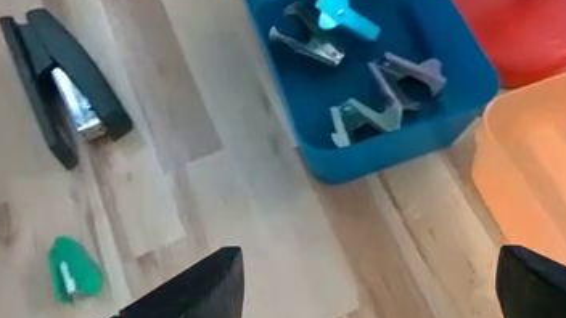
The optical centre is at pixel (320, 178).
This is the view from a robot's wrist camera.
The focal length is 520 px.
[request] Determine where the long black stapler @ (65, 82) lies with respect to the gripper's fingertips, reporting x, y, z in cm with camera axes x right, y down, z forward.
[reply] (-19.4, -8.5, 24.9)
